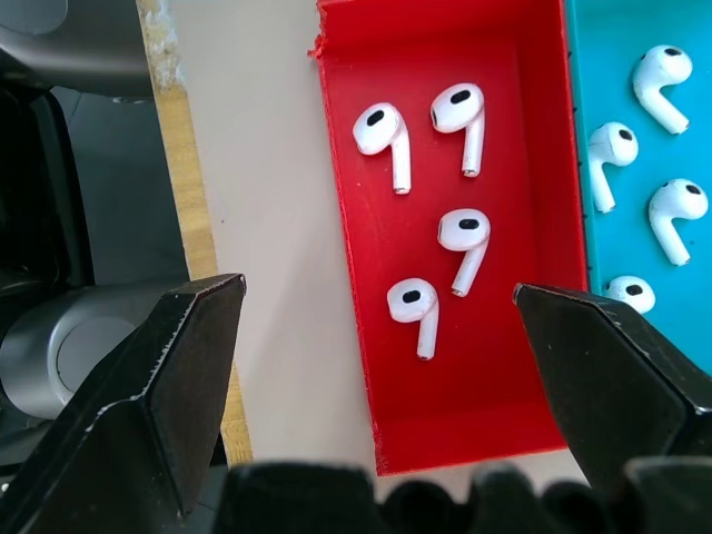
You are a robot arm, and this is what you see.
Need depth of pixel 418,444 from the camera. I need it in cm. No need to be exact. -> 15 cm
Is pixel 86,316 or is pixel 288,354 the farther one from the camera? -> Pixel 86,316
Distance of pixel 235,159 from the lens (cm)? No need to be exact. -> 16 cm
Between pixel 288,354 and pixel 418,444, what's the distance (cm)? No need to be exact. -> 6 cm
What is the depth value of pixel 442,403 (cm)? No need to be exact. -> 17 cm
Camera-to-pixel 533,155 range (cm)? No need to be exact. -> 16 cm
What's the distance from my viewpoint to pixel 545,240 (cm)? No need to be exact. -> 16 cm
